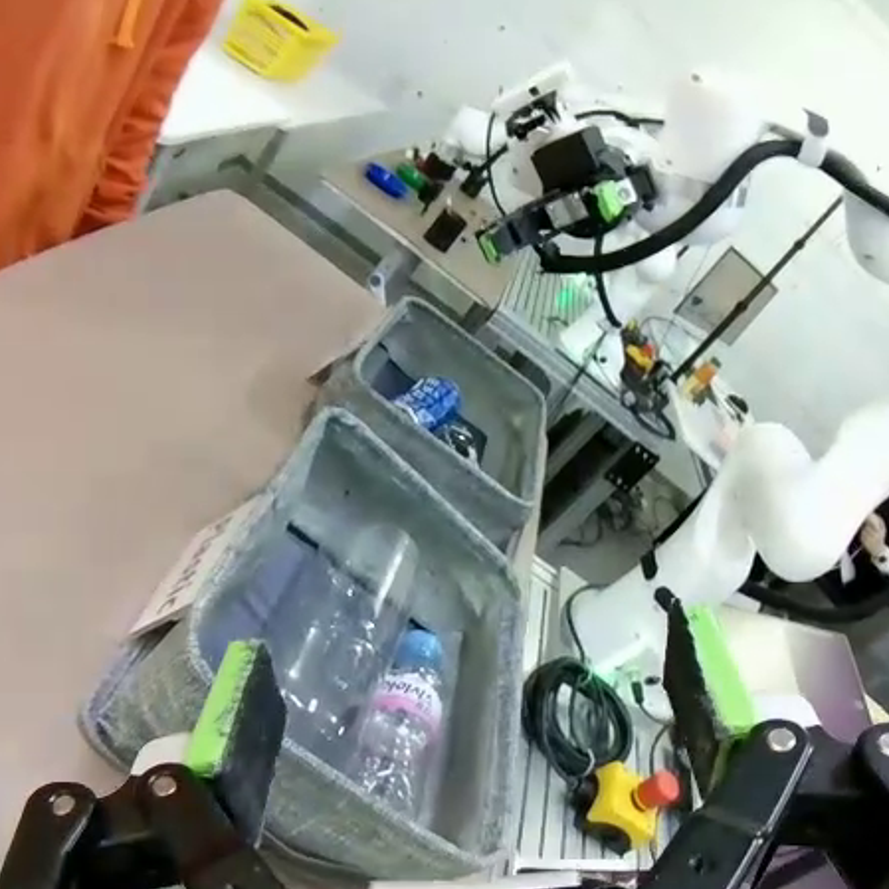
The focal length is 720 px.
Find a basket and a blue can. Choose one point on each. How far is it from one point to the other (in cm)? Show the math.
Basket: pixel (278, 42), depth ≈ 180.5 cm
Blue can: pixel (430, 391), depth ≈ 78.7 cm
Offset in the image plane ≈ 120.2 cm
Depth offset = 180.5 - 78.7 = 101.8 cm
Distance = √(offset in the image plane² + depth offset²) = √(120.2² + 101.8²) = 157.5 cm
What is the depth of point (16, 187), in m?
0.55
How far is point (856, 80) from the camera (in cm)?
248.7
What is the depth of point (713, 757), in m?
0.10
